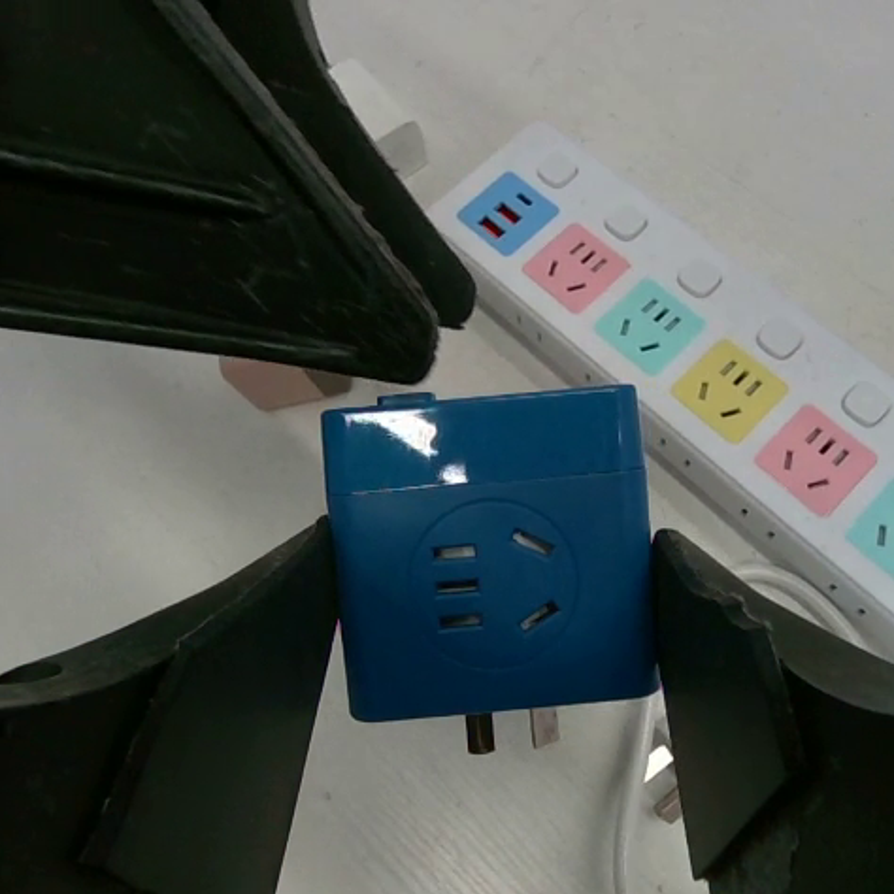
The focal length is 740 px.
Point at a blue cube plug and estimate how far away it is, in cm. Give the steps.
Pixel: (493, 517)
Edge pixels: (479, 398), (505, 710)
Size in the image = sqrt((505 - 479)**2 + (710 - 398)**2) = 313 px
Actual size ~ 5.7 cm
Distance from the camera = focal length * actual size / size in the image = 740 * 5.7 / 313 = 13.5 cm
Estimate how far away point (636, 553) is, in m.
0.14
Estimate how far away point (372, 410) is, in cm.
13.3
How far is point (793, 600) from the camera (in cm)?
28.8
